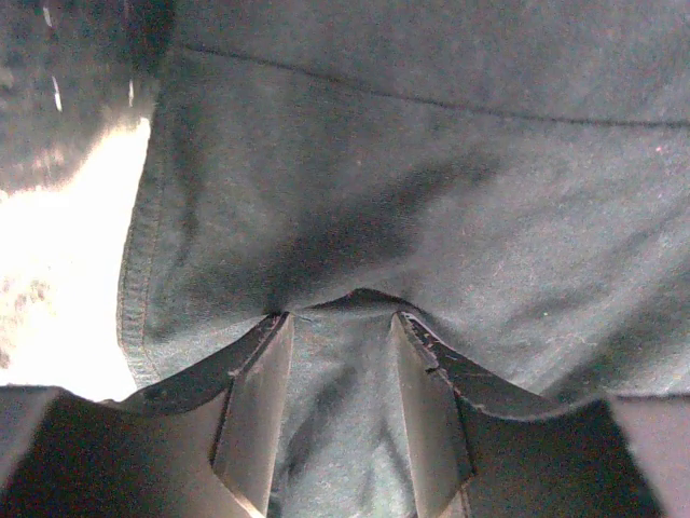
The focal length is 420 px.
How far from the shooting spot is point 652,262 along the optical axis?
0.136 m

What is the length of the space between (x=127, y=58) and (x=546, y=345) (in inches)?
6.26

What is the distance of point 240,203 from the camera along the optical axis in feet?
0.407

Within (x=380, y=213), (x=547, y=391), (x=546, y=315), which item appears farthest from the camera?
(x=547, y=391)

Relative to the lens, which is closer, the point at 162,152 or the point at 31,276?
the point at 162,152

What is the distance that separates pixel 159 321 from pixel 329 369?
63mm

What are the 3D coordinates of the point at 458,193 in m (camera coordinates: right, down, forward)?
(0.033, -0.020, 0.123)

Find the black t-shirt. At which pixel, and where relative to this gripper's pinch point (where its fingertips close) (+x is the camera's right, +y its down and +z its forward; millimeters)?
(431,194), offset (27, -39, -26)

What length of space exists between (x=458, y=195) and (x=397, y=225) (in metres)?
0.020

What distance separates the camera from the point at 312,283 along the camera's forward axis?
135 millimetres

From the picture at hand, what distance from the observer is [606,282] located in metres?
0.139

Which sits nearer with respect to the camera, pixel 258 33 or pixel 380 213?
pixel 258 33

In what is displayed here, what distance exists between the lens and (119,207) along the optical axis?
0.405ft

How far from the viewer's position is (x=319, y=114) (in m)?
0.113

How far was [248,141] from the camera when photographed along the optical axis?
0.378 ft

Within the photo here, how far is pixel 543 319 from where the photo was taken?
0.147 metres

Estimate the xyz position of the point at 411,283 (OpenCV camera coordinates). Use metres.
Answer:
(0.021, 0.007, 0.138)
